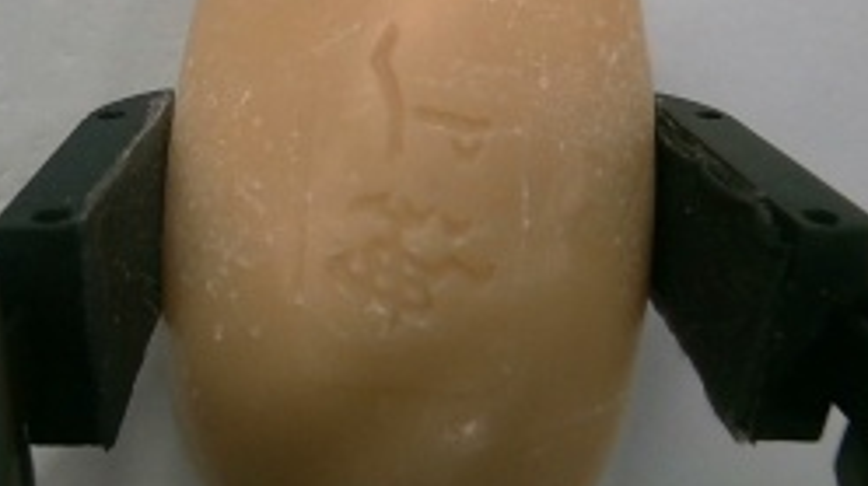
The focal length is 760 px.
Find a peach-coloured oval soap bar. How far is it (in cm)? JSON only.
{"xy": [411, 155], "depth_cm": 7.8}
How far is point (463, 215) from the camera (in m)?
0.078
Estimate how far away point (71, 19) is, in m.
0.110
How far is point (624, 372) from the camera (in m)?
0.088
